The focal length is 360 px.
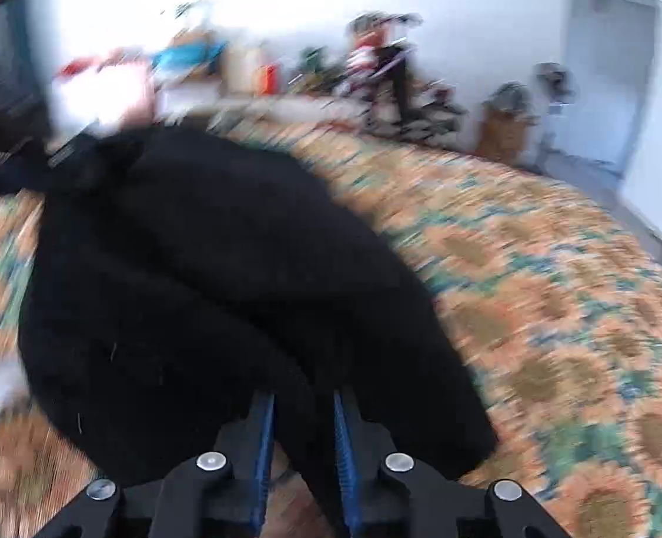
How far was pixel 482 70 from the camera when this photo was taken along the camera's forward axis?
243.9 cm

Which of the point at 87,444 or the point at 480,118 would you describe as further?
the point at 480,118

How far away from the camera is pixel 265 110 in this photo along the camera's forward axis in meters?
2.138

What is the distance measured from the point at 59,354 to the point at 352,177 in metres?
0.342

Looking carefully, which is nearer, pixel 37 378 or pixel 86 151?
pixel 37 378

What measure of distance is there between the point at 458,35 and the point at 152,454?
10.142ft

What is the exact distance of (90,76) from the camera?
1.888 meters

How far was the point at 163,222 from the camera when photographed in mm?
136

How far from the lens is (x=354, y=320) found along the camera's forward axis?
12.8 centimetres

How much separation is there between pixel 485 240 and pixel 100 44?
2.999m

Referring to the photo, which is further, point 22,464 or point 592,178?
point 592,178

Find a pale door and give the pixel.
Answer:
(607, 63)

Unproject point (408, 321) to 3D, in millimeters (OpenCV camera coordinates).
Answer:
(30, 19, 133)

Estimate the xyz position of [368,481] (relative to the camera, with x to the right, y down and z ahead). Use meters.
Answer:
(0.009, 0.047, 0.070)

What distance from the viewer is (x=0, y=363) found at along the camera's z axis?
0.148 m

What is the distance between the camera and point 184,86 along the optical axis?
189.3 centimetres

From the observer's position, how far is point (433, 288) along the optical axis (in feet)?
0.833

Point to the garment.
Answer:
[190,287]

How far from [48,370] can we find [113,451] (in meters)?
0.041
